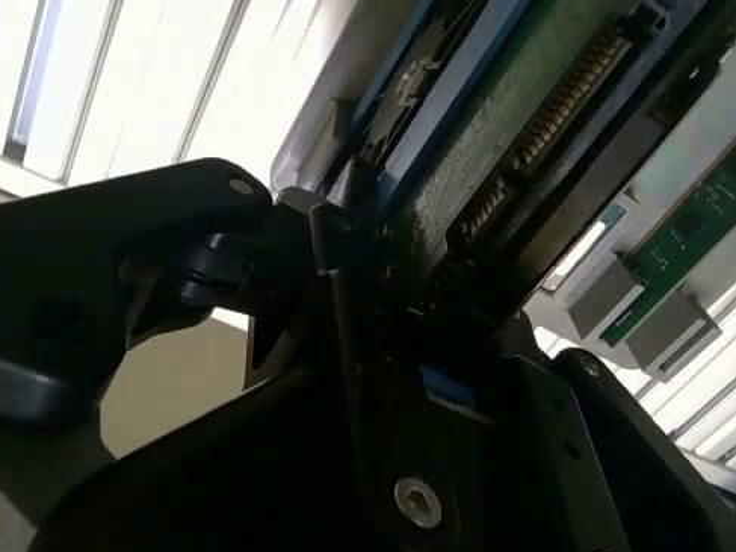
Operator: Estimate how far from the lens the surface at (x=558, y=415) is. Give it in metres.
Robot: 0.092 metres.
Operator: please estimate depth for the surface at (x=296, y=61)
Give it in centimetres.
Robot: 22.5 centimetres.
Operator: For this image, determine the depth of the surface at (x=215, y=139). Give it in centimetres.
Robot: 24.6 centimetres.
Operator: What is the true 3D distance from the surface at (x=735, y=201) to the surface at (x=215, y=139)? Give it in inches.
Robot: 8.2 inches.
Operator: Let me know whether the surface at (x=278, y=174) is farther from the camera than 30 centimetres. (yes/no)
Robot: No.
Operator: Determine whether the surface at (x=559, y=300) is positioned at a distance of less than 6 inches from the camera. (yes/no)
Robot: No.
